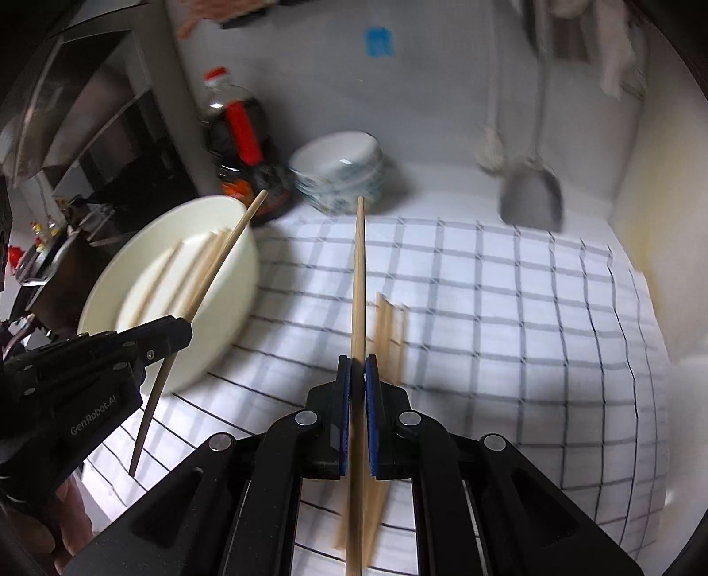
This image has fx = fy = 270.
Looking through the camera, the checked cloth at (509, 319) is about 9in away.
In this image, the depth of the dish at (235, 284) is roughly 9in.
Of pixel (490, 269) and pixel (375, 208), the lower depth value goes to pixel (490, 269).
In camera coordinates, pixel (239, 255) has a depth of 9in.
Looking through the camera, pixel (413, 227) is about 12in away.
The distance between the lens and pixel (356, 120) is 13in.
